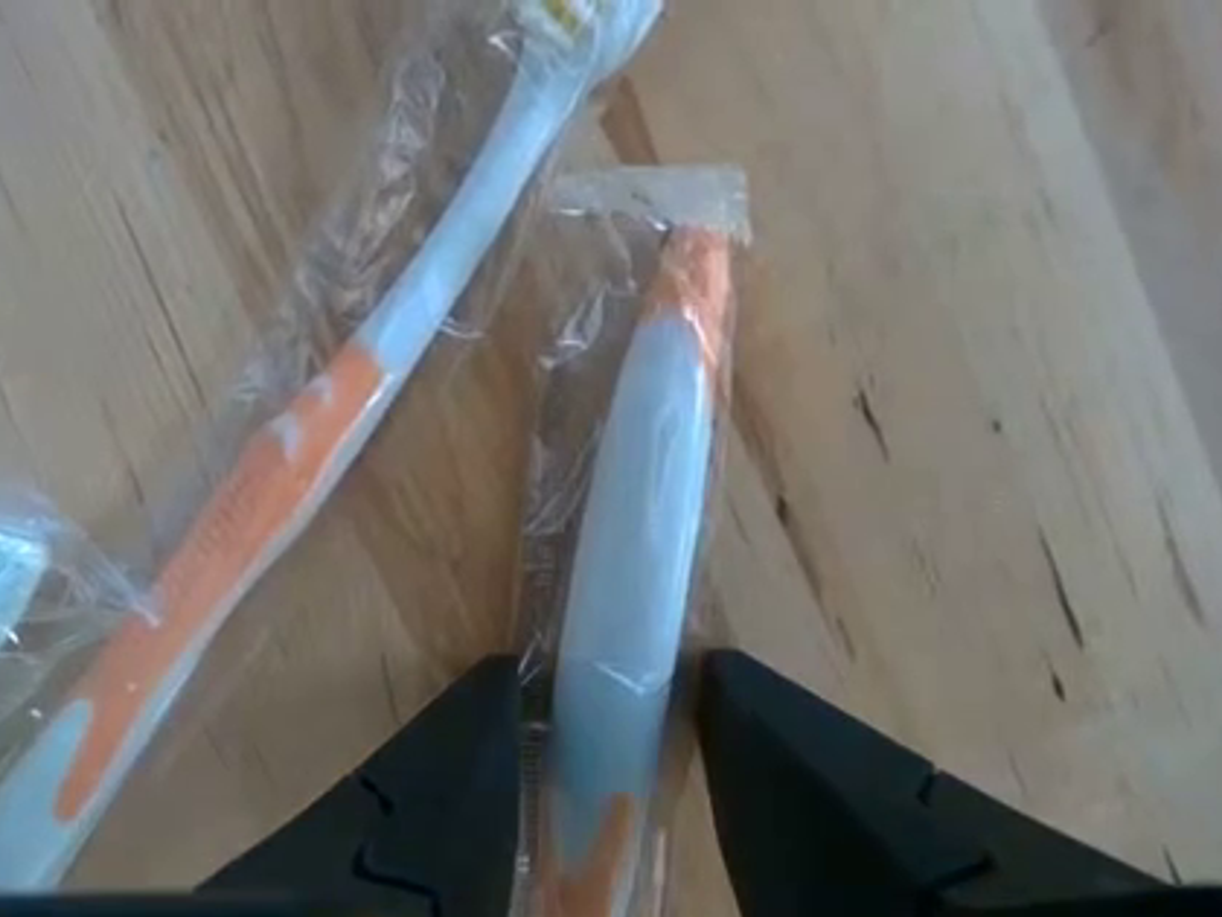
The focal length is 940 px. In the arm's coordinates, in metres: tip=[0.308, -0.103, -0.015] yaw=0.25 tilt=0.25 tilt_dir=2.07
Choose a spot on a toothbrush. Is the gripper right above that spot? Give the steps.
Toothbrush: pixel (644, 513)
Going straight down, the gripper lands at: (626, 683)
Error right in the image ≈ 0.001 m
Error up in the image ≈ 0.020 m
Image right, in the arm's axes = (cos(yaw), sin(yaw)) = (cos(0.25), sin(0.25)) = (0.969, 0.247)
Image up, in the arm's axes = (-sin(yaw), cos(yaw)) = (-0.247, 0.969)
Move = error right × image right + error up × image up = 0.001 × (0.969, 0.247) + 0.020 × (-0.247, 0.969) = (-0.004, 0.020) m
New position = tip + move = (0.308, -0.103) + (-0.004, 0.020) = (0.304, -0.083) m
Length of the move = √((-0.004)² + 0.020²) = 0.02040 m
Lined up (within 0.02 m)? 0.02040 ≥ 0.02, so no
